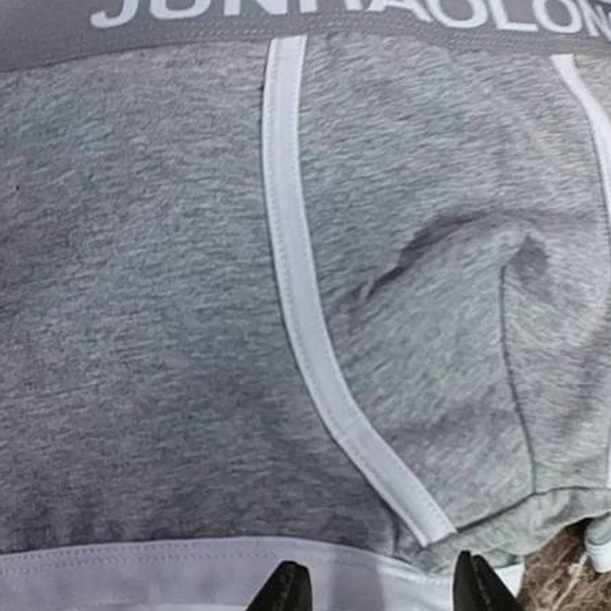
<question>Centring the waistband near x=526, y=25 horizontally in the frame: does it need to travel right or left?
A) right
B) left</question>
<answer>B</answer>
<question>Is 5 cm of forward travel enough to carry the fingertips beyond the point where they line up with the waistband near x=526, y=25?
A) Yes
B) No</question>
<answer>B</answer>
